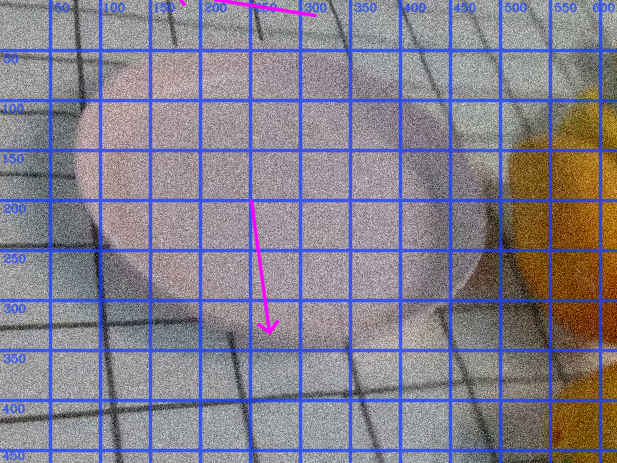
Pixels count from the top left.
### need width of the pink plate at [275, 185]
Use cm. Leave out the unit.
17.6

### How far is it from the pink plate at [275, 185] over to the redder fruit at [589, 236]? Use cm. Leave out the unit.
13.9

